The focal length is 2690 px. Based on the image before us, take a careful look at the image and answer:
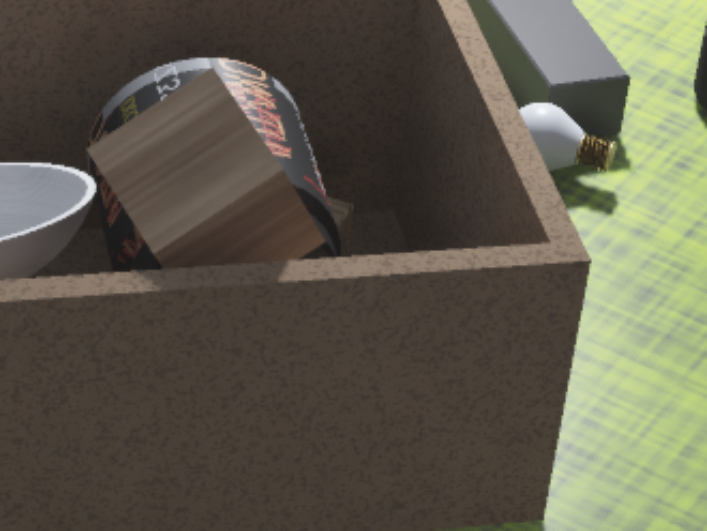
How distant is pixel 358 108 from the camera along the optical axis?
108.4 centimetres

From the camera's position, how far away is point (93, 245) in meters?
1.08

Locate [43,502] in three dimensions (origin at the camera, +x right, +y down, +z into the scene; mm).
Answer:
(-106, 81, 919)

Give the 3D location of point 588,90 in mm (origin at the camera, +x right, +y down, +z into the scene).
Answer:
(102, -76, 1163)

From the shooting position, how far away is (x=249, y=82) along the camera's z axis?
1.00m

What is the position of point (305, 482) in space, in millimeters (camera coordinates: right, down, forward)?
(-17, 76, 942)

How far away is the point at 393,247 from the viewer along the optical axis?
1.10m

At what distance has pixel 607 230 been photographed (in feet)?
3.70

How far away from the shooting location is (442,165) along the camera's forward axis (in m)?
1.04

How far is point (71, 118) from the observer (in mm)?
1055

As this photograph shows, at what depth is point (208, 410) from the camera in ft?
2.99

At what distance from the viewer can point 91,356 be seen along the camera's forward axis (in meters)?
0.88
